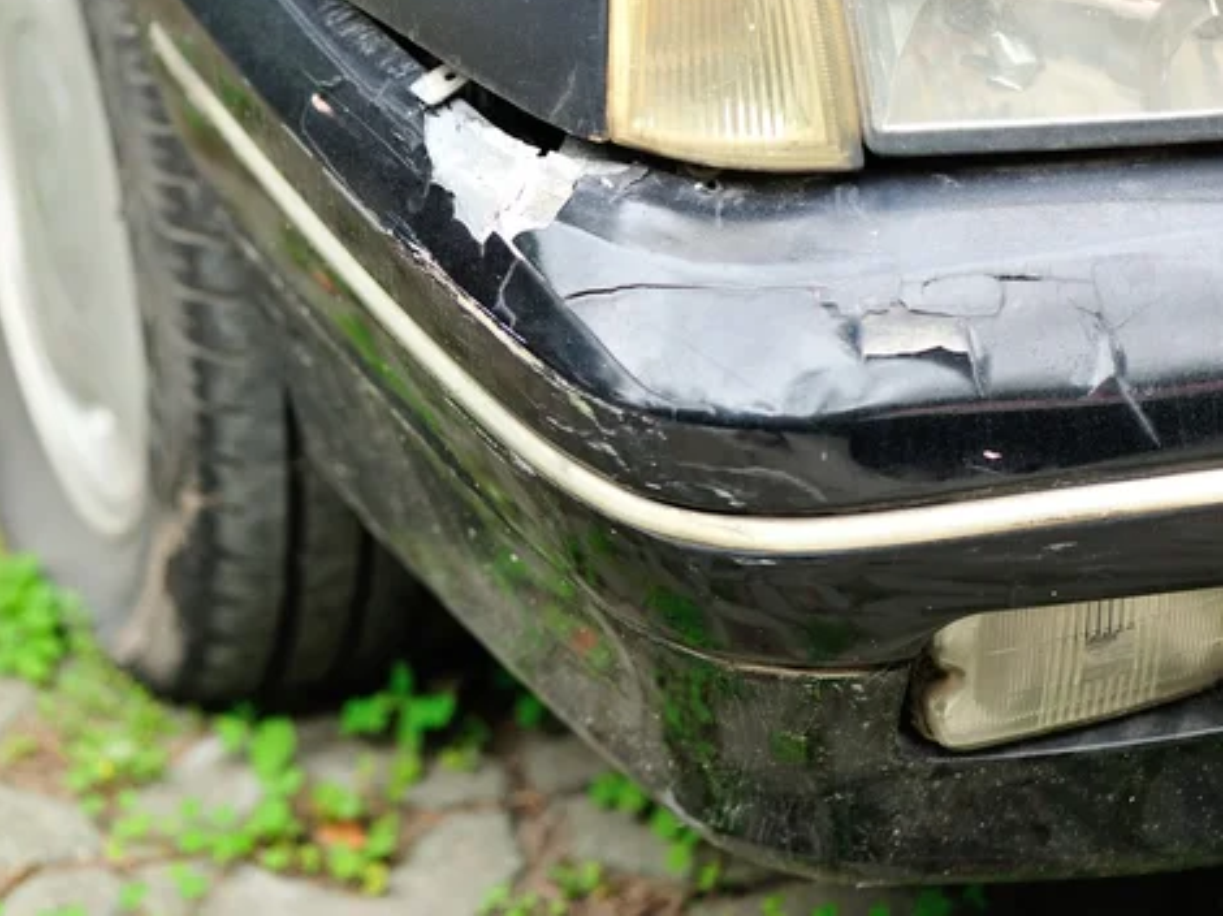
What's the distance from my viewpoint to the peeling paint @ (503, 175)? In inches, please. 59.0
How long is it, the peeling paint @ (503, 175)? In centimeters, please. 9.6
